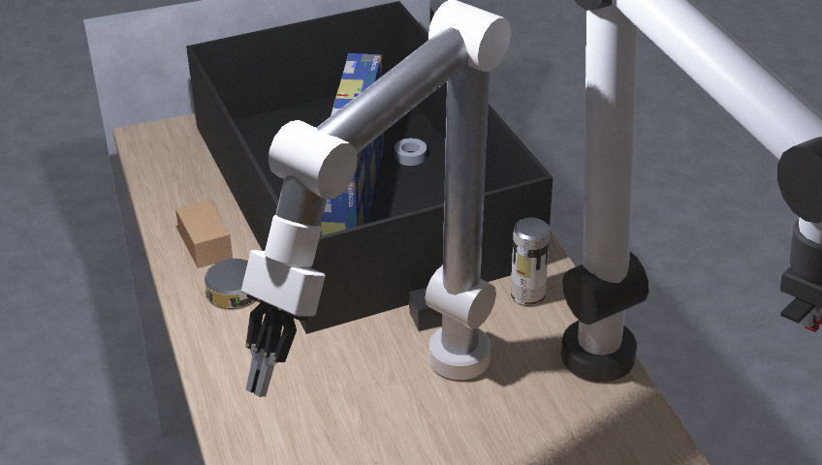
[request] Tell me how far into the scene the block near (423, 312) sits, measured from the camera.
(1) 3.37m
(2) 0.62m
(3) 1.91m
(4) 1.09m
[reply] 3
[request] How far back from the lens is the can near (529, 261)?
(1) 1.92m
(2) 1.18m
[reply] 1
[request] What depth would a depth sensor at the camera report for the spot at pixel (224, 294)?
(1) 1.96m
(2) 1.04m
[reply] 1
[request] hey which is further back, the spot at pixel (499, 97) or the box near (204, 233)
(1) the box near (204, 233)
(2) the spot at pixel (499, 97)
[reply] 2
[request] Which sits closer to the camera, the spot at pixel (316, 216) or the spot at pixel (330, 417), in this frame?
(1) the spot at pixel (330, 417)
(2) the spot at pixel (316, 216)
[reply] 2
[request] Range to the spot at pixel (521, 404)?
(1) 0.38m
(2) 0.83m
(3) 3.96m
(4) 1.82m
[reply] 4
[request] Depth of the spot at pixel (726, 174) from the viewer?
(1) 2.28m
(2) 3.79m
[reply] 2
